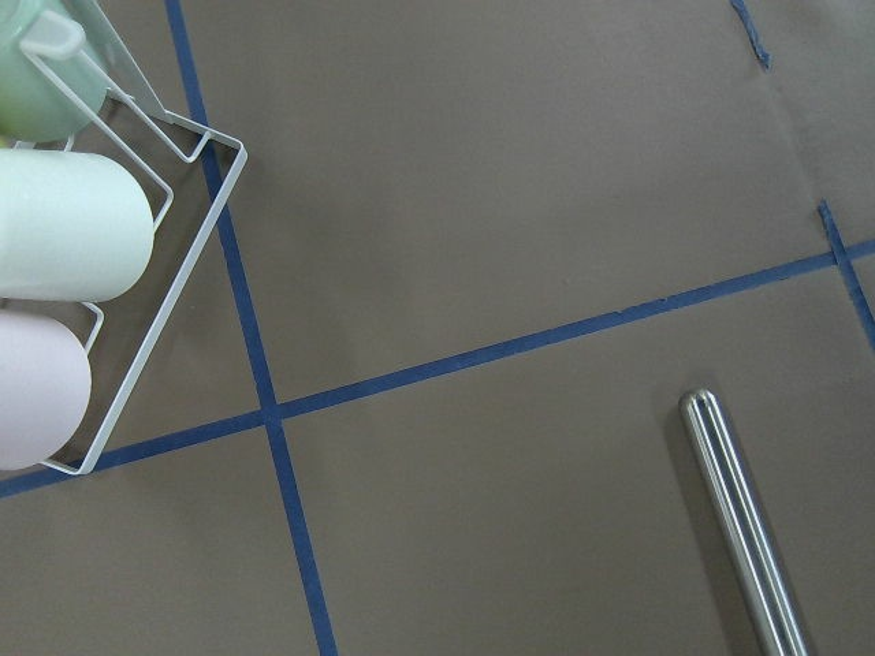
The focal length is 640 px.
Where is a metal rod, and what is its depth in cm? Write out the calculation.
Location: (733, 495)
Opposite edges: (724, 532), (762, 519)
Apparent size = sqrt((762 - 724)**2 + (532 - 519)**2) = 40 px
Physical size ~ 2.5 cm
Distance from the camera = focal length * physical size / apparent size = 640 * 2.5 / 40 = 40.0 cm
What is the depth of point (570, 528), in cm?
39.4
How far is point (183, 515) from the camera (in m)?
0.379
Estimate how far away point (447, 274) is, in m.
0.418
